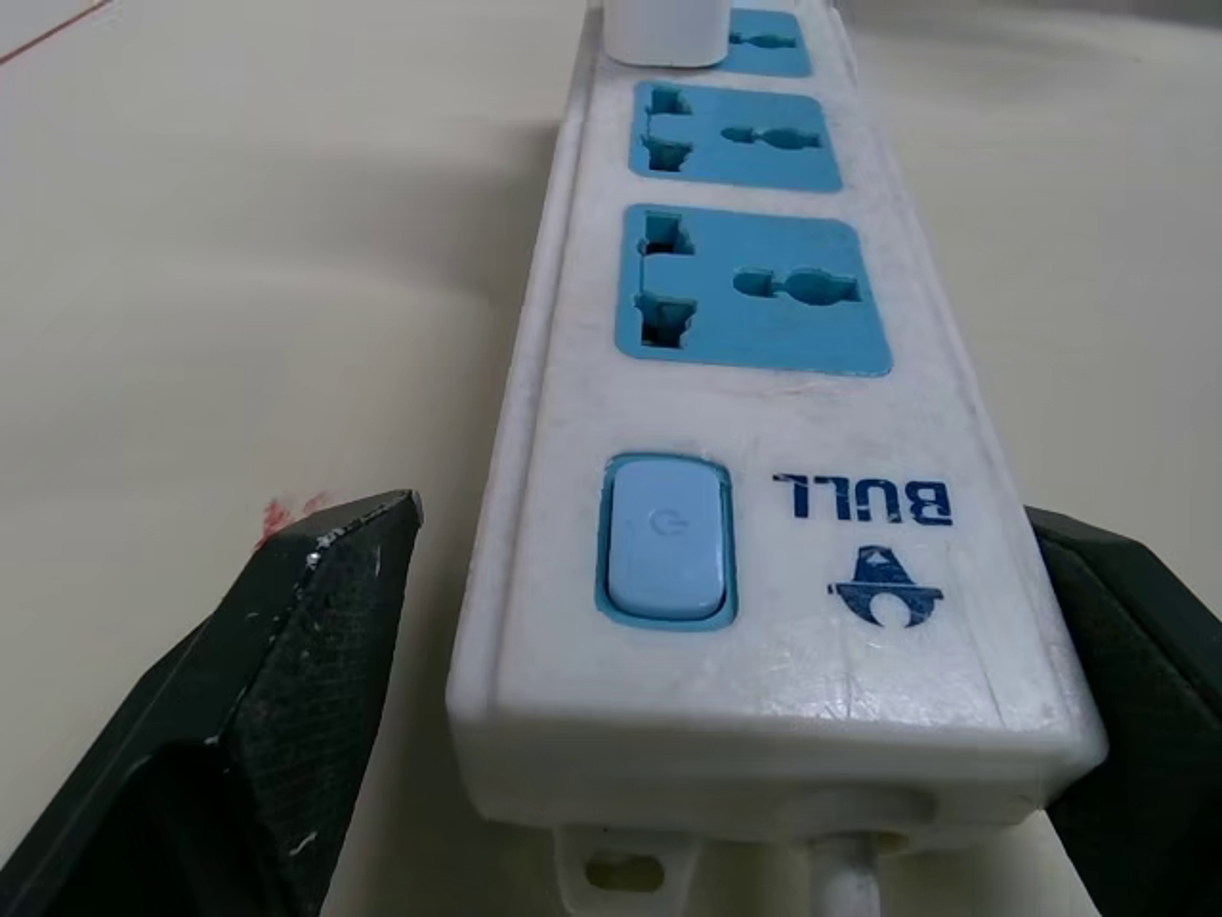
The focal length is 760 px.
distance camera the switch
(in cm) 7
